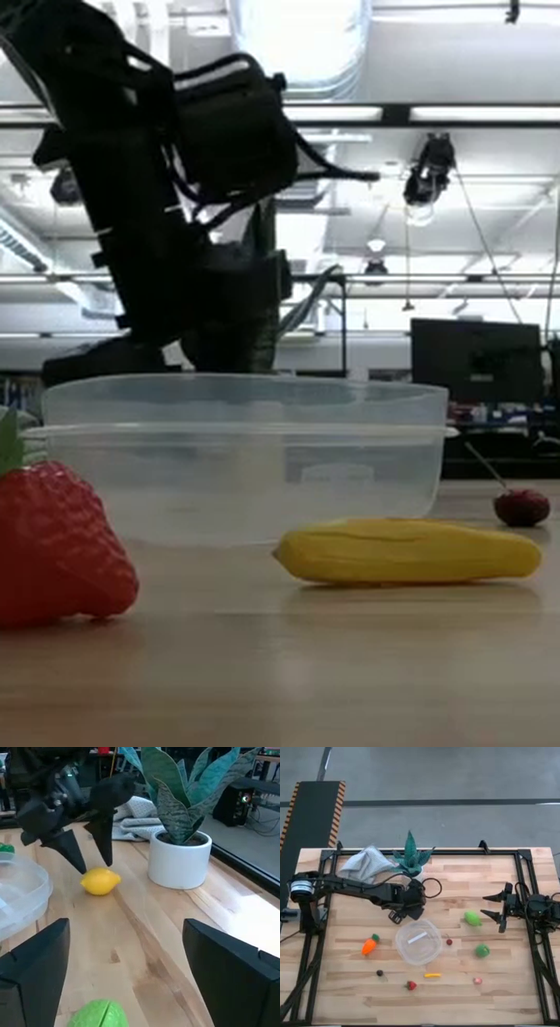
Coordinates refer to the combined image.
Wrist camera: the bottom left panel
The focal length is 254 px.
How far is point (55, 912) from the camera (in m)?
0.360
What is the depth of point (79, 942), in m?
0.308
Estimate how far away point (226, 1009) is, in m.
0.077
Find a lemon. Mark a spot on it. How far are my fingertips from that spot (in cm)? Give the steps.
Where the fingertips would meet: at (133, 929), depth ≈ 10.9 cm
Lemon: at (100, 880), depth ≈ 37.6 cm
Forward = object depth - fingertip depth = 37.6 - 10.9 = 26.7 cm
Right of the fingertips ≈ -2.3 cm
Down from the fingertips ≈ -2.5 cm
Total distance = √(forward² + right² + down²) = √(26.7² + (-2.3)² + (-2.5)²) = 26.9 cm
